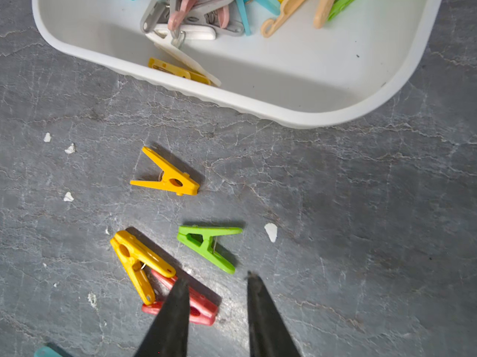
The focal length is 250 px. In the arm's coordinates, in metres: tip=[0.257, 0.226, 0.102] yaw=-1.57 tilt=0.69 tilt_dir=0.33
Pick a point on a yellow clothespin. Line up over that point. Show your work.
Yellow clothespin: pixel (165, 178)
Going straight down, the gripper lands at: (246, 249)
Gap right in the picture ≈ -0.060 m
Gap up in the picture ≈ 0.048 m
Picture right, in the arm's axes = (cos(yaw), sin(yaw)) = (cos(-1.57), sin(-1.57)) = (0.001, -1.000)
Picture up, in the arm's axes = (-sin(yaw), cos(yaw)) = (1.000, 0.001)
Move = gap right × picture right + gap up × picture up = -0.060 × (0.001, -1.000) + 0.048 × (1.000, 0.001) = (0.048, 0.060) m
Goal = tip + move = (0.257, 0.226) + (0.048, 0.060) = (0.305, 0.286) m
Length of the move = √(0.048² + 0.060²) = 0.077 m
Lined up already (within 0.02 m)? 0.077 ≥ 0.02, so no
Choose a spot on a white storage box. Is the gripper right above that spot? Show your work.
White storage box: pixel (237, 105)
Going straight down, the gripper lands at: (246, 249)
Gap right in the picture ≈ 0.006 m (measured parallel to the ground, though from here the point appears left of the landing spot)
Gap up in the picture ≈ 0.078 m
Picture right, in the arm's axes = (cos(yaw), sin(yaw)) = (cos(-1.57), sin(-1.57)) = (0.001, -1.000)
Picture up, in the arm's axes = (-sin(yaw), cos(yaw)) = (1.000, 0.001)
Move = gap right × picture right + gap up × picture up = 0.006 × (0.001, -1.000) + 0.078 × (1.000, 0.001) = (0.078, -0.006) m
Goal = tip + move = (0.257, 0.226) + (0.078, -0.006) = (0.335, 0.220) m
Length of the move = √(0.078² + (-0.006)²) = 0.078 m
Lined up (within 0.02 m)? 0.078 ≥ 0.02, so no
